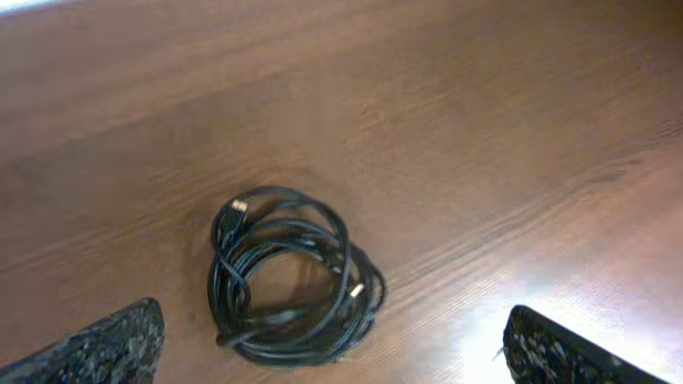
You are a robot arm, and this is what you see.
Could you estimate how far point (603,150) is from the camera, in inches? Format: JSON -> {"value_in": 17.4}
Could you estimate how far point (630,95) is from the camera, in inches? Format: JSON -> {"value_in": 18.9}
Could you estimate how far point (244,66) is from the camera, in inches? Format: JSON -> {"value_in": 14.8}
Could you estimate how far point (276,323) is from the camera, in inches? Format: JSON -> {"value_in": 11.5}
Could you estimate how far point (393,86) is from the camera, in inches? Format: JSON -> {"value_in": 16.0}
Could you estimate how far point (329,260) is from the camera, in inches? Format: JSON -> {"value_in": 12.7}
